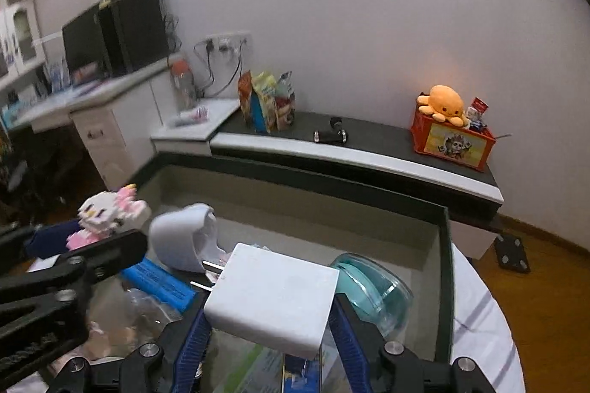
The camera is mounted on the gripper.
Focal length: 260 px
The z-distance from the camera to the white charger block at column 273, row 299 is 10 cm.
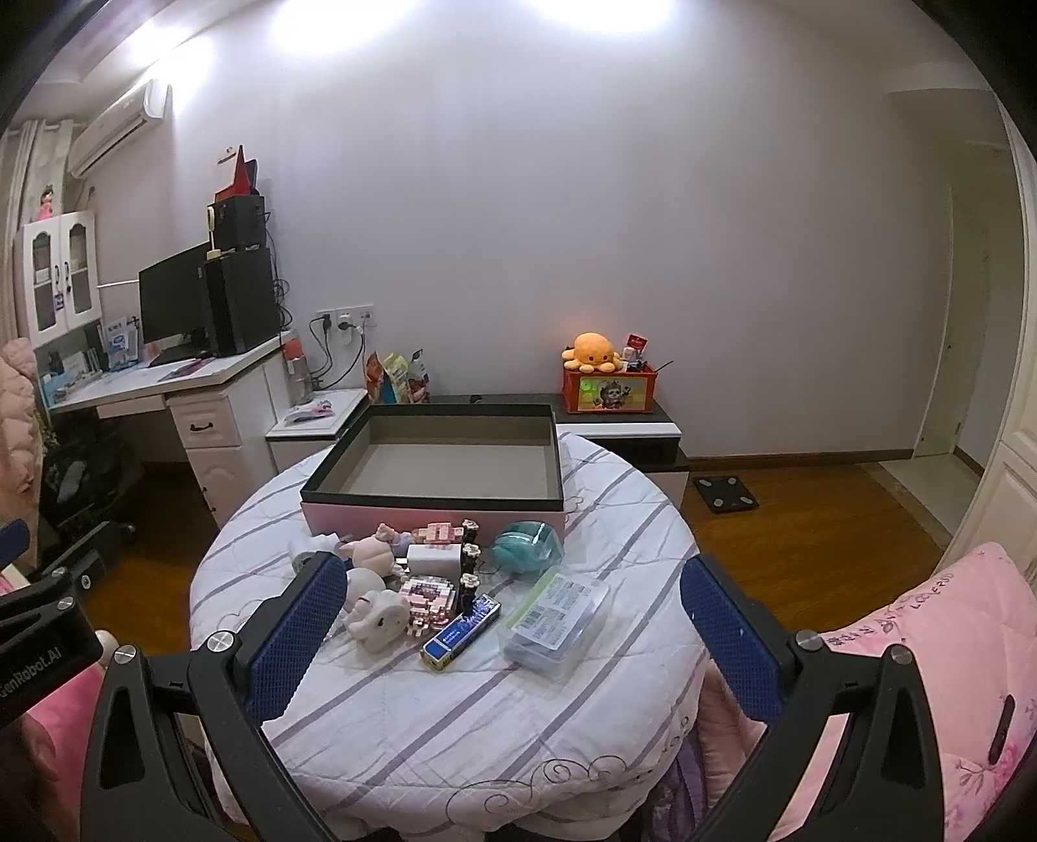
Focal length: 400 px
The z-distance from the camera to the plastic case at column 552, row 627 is 27 cm.
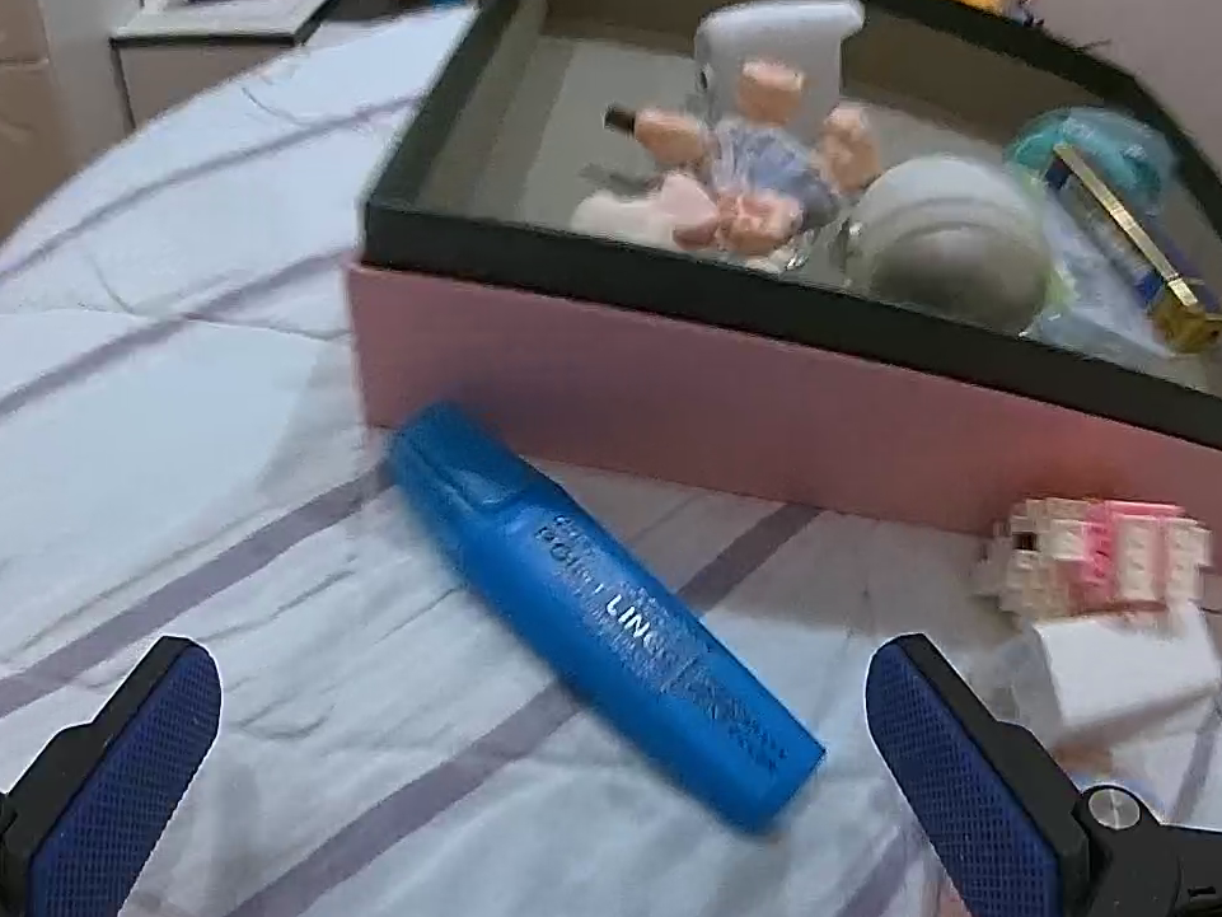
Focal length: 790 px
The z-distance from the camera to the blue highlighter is 13 cm.
